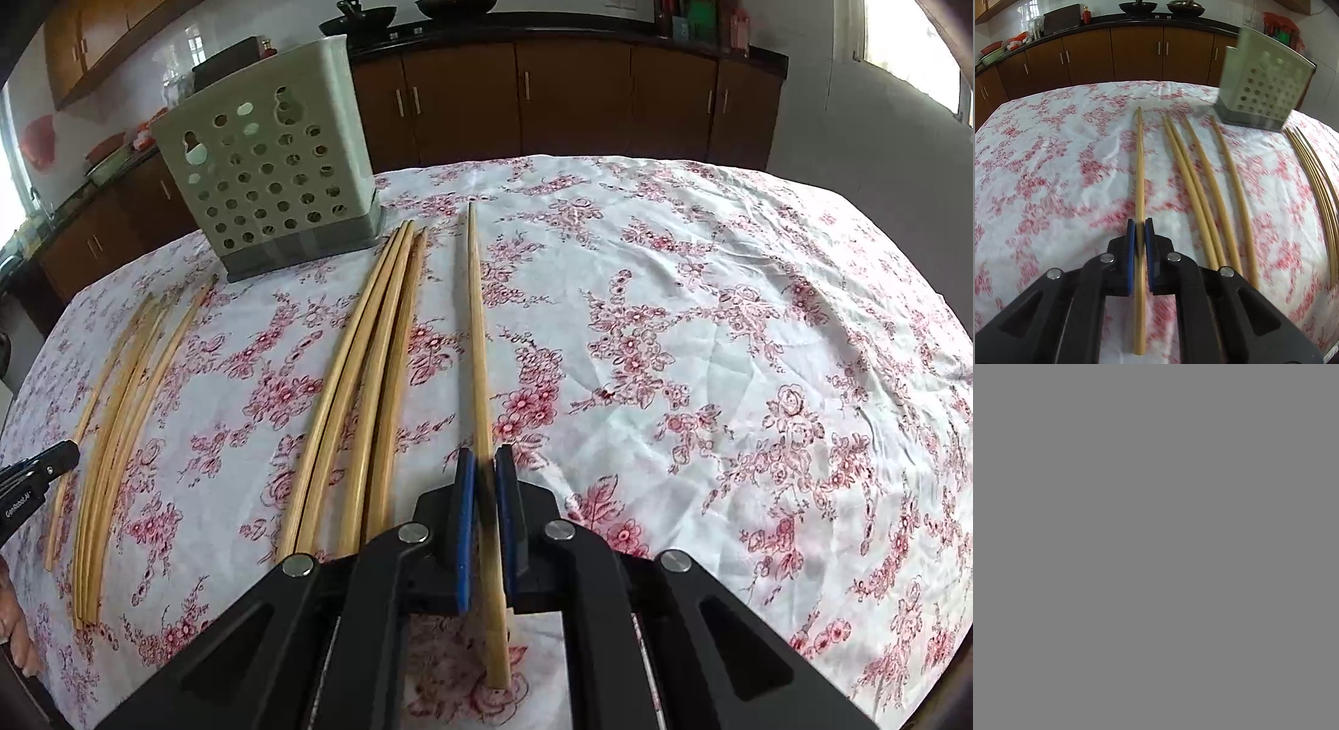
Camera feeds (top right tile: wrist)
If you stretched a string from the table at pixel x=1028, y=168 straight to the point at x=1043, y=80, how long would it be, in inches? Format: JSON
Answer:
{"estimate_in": 58.5}
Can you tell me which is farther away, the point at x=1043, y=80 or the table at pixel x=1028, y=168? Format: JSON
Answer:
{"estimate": "point at x=1043, y=80"}
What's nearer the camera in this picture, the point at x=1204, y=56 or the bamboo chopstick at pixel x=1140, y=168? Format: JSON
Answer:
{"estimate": "bamboo chopstick at pixel x=1140, y=168"}
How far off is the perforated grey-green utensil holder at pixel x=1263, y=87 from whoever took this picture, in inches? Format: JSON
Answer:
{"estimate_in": 6.7}
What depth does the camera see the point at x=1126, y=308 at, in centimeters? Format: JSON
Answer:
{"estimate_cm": 9.2}
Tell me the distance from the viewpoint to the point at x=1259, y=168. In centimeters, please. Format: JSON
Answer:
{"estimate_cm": 17.7}
